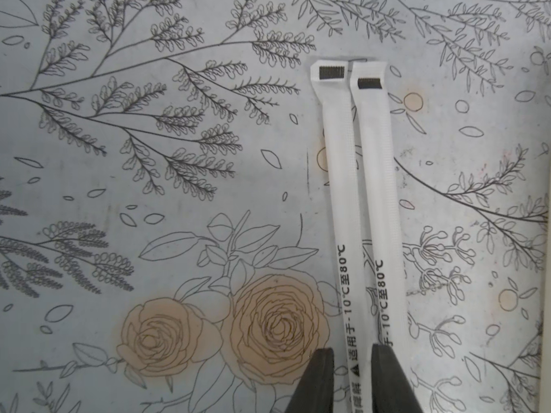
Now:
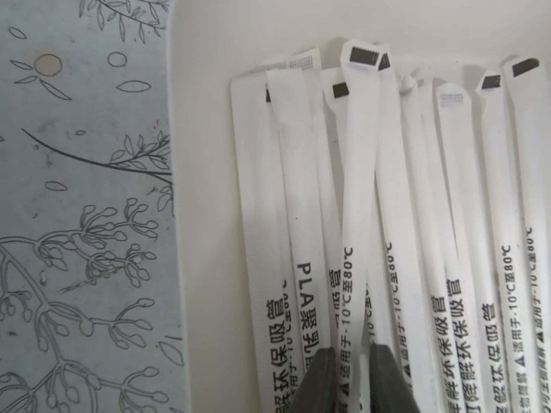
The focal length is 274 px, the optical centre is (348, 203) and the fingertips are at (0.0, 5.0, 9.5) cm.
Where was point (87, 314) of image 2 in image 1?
[416, 319]
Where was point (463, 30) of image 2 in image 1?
out of view
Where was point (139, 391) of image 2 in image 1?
[445, 396]
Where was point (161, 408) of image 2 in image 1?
out of view
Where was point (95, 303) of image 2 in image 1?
[422, 311]
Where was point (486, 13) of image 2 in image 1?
out of view
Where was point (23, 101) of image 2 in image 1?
[393, 128]
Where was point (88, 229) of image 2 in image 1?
[425, 246]
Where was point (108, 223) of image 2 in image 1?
[439, 244]
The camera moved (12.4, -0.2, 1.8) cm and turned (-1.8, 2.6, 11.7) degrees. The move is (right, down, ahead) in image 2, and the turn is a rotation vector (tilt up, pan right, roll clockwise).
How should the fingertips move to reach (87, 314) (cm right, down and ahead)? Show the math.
Same point in image 1: (416, 319)
Lens distortion: small
Without the rotation = (416, 319) rotated by (1.8, -2.6, -11.7) degrees = (423, 293)
Parallax in x = 423 − 87 = 336 px
Pixels from centre = 423 − 348 = 75 px
Depth = (focal length × move right − pixels from centre × move ahead) ÷ parallax = (274 × 12.4 − 75 × 1.8) ÷ 336 = (3397.6 − 135) ÷ 336 = 3262.6 ÷ 336 = 9.7 cm
Right of the camera ≈ -9.3 cm
Down from the camera ≈ 3.7 cm
Offset = (right, down, depth) − fingertips = (-9.3, 3.7, 9.7) − (0.0, 5.0, 9.5) = (-9.3, -1.3, 0.2) cm
Between the fingers? no
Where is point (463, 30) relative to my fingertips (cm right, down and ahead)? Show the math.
Same point in image 1: out of view, so can't triangulate
Estimated depth ≈ 10.8 cm
Right of the camera ≈ 4.6 cm
Down from the camera ≈ -6.4 cm
Offset = (right, down, depth) − fingertips = (4.6, -6.4, 10.8) − (0.0, 5.0, 9.5) = (4.6, -11.4, 1.3) cm
Between the fingers? no
